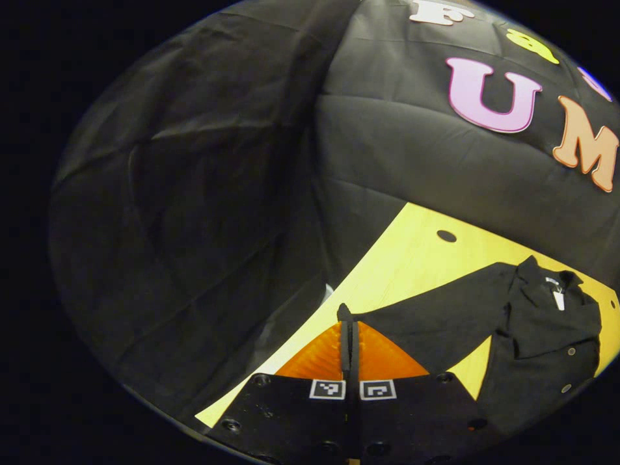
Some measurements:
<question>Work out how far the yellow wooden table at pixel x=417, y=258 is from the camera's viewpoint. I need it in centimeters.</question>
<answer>32.2 cm</answer>
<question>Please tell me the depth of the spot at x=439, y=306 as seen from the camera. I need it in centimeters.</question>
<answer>22.4 cm</answer>
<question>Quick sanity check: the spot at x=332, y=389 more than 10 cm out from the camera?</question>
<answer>no</answer>
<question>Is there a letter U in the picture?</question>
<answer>Yes, there is a letter U on the dark fabric.</answer>
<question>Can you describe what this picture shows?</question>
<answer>A wide-angle view from a gripper shows a black garment lying on a light wooden table, with black fabric hung behind it and colourful letters on the fabric.</answer>
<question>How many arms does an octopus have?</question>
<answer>An octopus has eight arms.</answer>
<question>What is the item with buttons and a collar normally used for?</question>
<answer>It is normally worn on the body as clothing.</answer>
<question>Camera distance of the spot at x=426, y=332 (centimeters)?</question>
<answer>19.2 cm</answer>
